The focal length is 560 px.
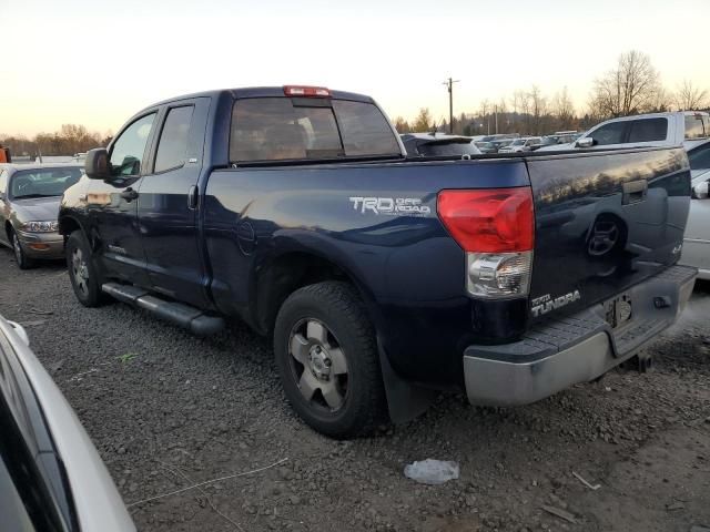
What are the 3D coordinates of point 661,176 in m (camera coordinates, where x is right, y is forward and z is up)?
(1.71, 3.14, 0.50)

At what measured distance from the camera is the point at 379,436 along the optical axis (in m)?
3.20

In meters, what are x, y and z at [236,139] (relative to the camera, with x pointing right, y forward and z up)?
(-0.81, 3.85, 0.87)

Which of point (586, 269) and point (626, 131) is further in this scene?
point (626, 131)

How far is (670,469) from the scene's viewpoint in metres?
2.77

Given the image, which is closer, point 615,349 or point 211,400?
point 615,349

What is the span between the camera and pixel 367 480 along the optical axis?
9.20 feet

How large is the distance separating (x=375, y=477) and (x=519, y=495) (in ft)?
2.28

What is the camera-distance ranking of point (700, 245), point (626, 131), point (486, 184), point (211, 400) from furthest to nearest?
point (626, 131) → point (700, 245) → point (211, 400) → point (486, 184)

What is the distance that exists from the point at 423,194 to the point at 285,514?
1.58 metres

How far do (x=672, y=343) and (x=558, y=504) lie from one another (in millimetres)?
2429

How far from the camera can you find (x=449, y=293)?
239 centimetres

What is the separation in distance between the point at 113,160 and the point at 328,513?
13.3 feet

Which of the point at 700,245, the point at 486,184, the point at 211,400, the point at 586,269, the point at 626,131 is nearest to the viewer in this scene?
the point at 486,184

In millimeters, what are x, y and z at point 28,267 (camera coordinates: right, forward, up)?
(-5130, 8859, -26)

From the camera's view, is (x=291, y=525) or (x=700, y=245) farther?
(x=700, y=245)

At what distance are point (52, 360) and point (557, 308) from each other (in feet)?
13.0

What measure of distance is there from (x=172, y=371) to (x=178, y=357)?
1.00ft

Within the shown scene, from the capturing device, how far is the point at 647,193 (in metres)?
3.00

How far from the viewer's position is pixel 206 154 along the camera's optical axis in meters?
3.78

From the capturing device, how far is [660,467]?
279 cm

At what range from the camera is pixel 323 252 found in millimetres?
2875

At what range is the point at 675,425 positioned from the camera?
3.18m
